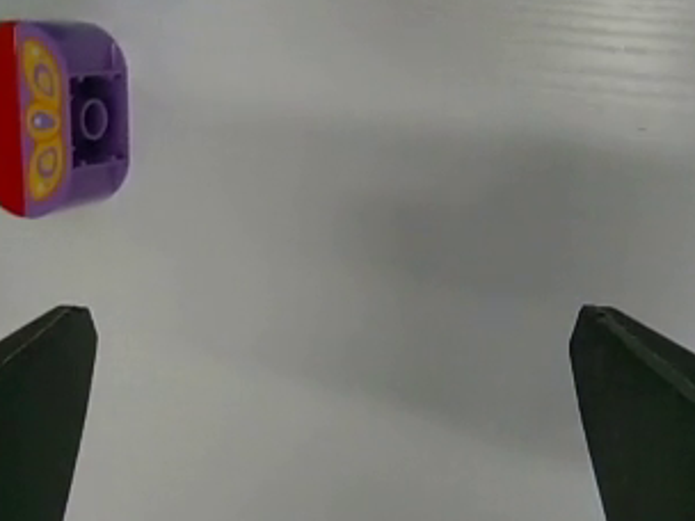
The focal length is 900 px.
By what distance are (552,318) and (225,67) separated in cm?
12.8

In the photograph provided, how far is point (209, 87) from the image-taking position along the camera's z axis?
0.289 m

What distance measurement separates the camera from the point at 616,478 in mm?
129

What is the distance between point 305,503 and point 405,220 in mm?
105

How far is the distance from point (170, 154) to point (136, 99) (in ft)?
0.073

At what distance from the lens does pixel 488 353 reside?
273 millimetres

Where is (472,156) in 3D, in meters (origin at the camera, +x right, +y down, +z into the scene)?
(0.036, -0.031, 0.261)

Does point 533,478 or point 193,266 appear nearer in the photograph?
point 533,478

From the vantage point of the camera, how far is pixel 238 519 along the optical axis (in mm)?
321

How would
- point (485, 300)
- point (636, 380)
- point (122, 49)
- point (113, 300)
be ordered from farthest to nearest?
point (113, 300), point (122, 49), point (485, 300), point (636, 380)

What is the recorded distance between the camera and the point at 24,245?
1.093 feet

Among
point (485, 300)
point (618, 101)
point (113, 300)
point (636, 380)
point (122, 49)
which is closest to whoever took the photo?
point (636, 380)

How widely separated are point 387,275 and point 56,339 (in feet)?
0.522

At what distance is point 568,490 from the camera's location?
0.272m

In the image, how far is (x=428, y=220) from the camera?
0.271 metres

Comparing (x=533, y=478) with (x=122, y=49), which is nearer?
(x=533, y=478)

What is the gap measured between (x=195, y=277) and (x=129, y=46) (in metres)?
0.081

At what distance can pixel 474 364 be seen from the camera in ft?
0.903

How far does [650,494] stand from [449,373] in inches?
6.44

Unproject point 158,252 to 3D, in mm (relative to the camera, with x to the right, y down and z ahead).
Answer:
(-65, -3, 310)

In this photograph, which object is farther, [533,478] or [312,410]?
[312,410]

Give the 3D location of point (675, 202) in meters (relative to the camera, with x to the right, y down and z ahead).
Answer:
(0.089, -0.016, 0.242)

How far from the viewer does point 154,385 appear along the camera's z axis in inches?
12.71
